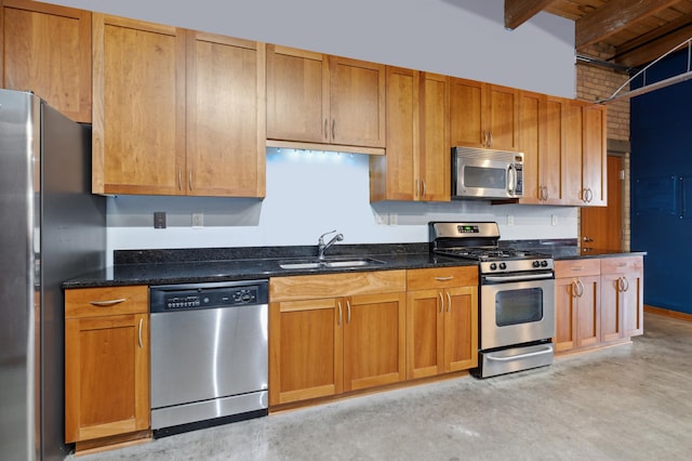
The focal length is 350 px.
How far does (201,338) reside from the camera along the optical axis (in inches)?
79.0

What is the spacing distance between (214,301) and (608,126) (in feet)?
17.9

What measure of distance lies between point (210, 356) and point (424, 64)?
118 inches

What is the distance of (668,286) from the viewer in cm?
453

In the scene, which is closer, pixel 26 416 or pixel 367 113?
pixel 26 416

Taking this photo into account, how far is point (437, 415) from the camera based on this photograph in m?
2.23

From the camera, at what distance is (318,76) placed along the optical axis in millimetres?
2537

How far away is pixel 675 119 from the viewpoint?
14.6ft

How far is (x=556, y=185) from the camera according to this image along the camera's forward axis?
135 inches

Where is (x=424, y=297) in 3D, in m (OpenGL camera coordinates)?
(0.56, -0.48, -2.53)

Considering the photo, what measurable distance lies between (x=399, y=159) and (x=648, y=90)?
2682mm

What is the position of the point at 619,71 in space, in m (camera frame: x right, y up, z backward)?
(3.77, 2.19, -4.89)

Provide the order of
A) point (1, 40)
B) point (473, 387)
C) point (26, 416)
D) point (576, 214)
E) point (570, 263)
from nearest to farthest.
point (26, 416)
point (1, 40)
point (473, 387)
point (570, 263)
point (576, 214)

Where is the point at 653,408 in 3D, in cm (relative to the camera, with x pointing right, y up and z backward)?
(200, -116, -230)

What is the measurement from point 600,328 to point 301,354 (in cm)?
285

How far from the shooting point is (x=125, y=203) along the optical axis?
2424 millimetres

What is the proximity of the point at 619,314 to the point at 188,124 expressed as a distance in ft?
13.3

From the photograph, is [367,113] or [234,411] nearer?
[234,411]

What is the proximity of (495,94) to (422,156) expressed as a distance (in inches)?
37.6

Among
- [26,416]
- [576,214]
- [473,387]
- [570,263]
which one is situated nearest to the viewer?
[26,416]

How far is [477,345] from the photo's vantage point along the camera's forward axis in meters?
2.71

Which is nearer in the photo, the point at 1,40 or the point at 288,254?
the point at 1,40

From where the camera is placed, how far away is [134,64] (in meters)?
2.12
